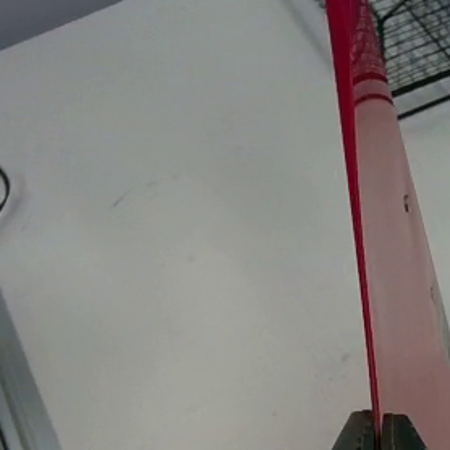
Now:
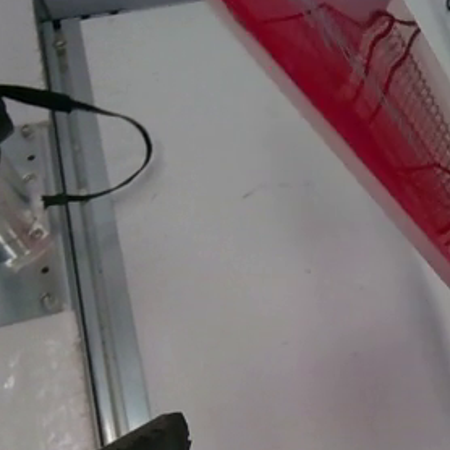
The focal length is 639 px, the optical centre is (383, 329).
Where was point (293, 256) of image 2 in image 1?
[173, 248]
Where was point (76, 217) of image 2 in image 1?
out of view
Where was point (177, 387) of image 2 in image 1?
[78, 402]
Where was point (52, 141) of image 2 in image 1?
out of view
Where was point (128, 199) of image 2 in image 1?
out of view
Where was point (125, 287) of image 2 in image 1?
[10, 320]
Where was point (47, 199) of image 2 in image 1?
out of view
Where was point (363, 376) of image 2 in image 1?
[263, 343]
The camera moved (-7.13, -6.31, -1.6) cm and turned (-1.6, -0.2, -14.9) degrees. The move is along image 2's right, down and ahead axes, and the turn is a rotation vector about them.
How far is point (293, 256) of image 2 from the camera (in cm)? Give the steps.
Match in image 1: (173, 248)
Lens distortion: small
With the camera's turn undone = (173, 248) rotated by (1.6, 0.2, 14.9) degrees = (205, 179)
Parallax in x = 205 − 293 = -88 px
Pixels from centre = 205 − 383 = -178 px
Depth = (focal length × move right − pixels from centre × move ahead) ÷ parallax = (639 × (-7.13) − (-178) × (-1.6)) ÷ (-88) = (-4556.07 − 284.8) ÷ (-88) = -4840.87 ÷ (-88) = 55.0 cm
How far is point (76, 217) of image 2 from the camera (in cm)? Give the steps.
Match in image 1: out of view, so can't triangulate
Depth by eye ≈ 54.3 cm
